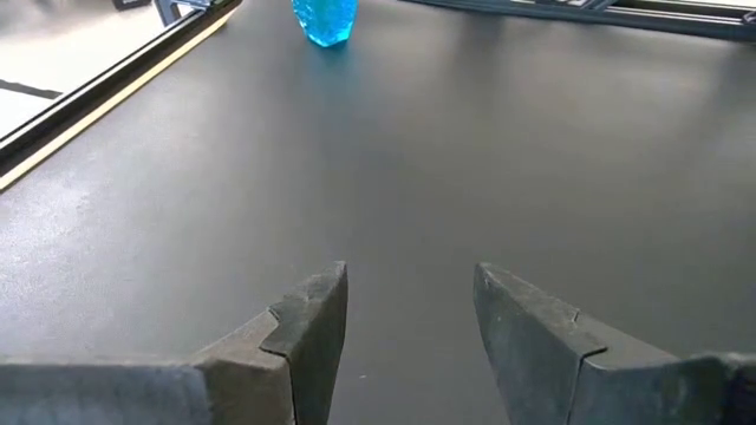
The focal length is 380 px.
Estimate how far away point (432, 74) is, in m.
0.457
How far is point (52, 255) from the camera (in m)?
0.286
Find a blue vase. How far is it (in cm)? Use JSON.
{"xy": [332, 25], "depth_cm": 47.9}
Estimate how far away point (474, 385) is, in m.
0.224
